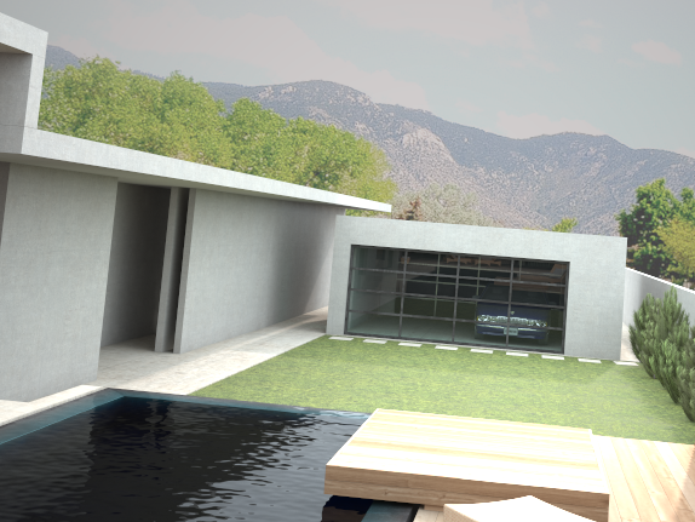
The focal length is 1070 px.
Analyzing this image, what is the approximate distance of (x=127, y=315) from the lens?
69.8ft

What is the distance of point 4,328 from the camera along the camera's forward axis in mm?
13295

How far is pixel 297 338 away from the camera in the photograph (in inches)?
946

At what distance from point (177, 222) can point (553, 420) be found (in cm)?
814

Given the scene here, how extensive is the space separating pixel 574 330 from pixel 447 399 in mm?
8493

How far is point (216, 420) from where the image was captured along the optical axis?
10598 millimetres

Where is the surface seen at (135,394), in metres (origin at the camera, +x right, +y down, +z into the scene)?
(-2.22, 1.37, 11.76)

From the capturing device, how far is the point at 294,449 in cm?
954

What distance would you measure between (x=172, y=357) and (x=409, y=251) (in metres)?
7.71

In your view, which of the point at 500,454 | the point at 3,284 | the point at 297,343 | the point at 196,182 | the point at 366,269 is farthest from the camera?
the point at 366,269

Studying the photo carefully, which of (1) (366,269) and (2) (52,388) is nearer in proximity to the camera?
(2) (52,388)

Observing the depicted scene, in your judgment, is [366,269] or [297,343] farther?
[366,269]

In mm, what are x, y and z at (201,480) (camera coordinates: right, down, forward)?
(-1063, 1594, 8305)

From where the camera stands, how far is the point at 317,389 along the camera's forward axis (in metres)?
17.0

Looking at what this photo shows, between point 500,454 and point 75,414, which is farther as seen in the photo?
point 75,414

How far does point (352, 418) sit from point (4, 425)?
3337mm

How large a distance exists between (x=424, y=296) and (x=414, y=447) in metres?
16.6

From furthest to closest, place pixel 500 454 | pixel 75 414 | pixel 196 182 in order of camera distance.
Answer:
pixel 196 182
pixel 75 414
pixel 500 454

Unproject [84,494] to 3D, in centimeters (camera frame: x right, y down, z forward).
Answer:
(-177, 156, 771)

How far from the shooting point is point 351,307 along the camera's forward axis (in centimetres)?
2560

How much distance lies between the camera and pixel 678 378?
58.6ft

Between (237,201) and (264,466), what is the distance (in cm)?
1413

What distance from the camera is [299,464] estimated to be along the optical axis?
903cm
